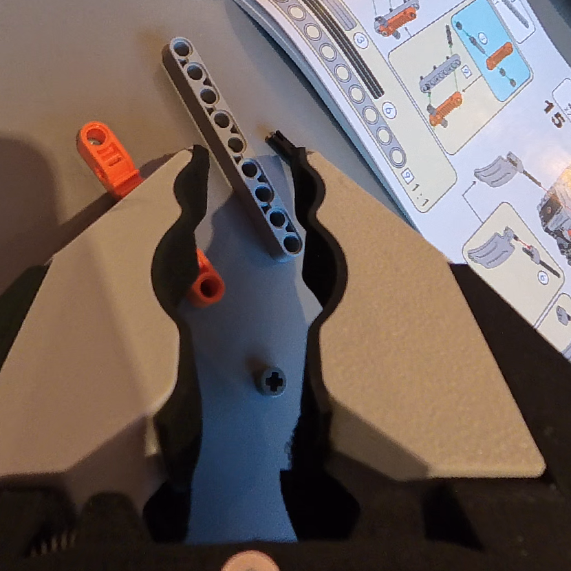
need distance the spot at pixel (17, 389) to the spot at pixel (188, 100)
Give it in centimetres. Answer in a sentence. The spot at pixel (17, 389) and the spot at pixel (188, 100) sit about 10.3 centimetres from each other.
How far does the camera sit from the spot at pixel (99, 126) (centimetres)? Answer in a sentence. Relative to the camera, the spot at pixel (99, 126) sits at a depth of 13.5 centimetres.
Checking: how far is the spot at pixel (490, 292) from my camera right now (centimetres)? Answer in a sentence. Along the camera's viewing axis, the spot at pixel (490, 292) is 9.2 centimetres out.
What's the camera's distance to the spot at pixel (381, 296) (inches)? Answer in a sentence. Measured from the camera, the spot at pixel (381, 296) is 3.6 inches away.
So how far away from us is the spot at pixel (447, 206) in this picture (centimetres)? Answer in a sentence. Relative to the camera, the spot at pixel (447, 206) sits at a depth of 18.8 centimetres.
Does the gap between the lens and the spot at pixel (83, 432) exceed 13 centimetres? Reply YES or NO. NO
